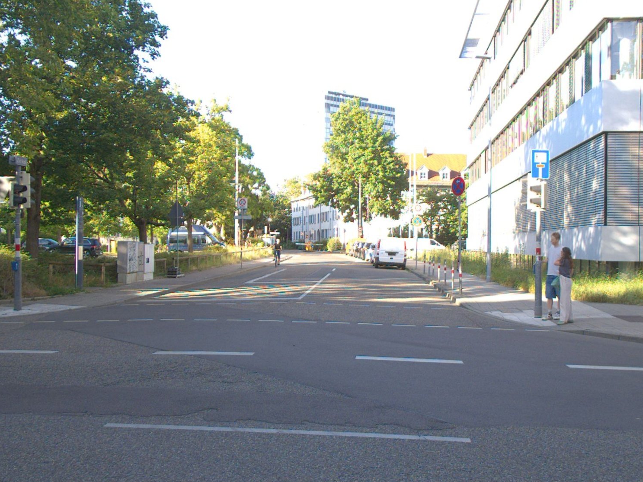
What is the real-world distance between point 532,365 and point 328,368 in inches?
110

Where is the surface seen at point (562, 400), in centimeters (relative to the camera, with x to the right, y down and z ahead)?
(246, 155, 708)

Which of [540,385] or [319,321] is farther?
[319,321]

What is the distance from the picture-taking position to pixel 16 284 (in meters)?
18.8

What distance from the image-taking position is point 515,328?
13.6m

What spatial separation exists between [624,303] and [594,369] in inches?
366

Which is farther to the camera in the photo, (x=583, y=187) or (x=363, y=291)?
(x=583, y=187)

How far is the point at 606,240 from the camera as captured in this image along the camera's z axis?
942 inches

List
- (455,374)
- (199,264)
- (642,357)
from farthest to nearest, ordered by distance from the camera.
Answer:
(199,264)
(642,357)
(455,374)

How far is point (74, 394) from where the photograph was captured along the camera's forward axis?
7.26 metres

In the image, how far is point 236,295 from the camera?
21784 millimetres

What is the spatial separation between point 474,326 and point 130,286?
1473 centimetres

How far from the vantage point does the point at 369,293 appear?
22.0 metres

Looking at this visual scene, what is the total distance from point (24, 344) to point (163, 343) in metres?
2.21

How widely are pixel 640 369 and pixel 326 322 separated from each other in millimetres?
6377

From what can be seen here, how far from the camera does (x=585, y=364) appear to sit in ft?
30.7

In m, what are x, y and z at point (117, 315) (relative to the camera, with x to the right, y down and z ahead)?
(-4.60, 1.61, 15.82)

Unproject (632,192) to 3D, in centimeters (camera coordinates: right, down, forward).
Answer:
(1074, -159, 2397)

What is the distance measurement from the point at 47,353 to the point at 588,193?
72.6 feet

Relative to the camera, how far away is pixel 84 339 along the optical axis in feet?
38.8

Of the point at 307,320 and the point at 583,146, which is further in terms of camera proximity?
the point at 583,146

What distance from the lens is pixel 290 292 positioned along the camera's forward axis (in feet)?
71.8

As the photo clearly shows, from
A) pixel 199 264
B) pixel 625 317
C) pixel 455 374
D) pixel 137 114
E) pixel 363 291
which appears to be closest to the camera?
pixel 455 374
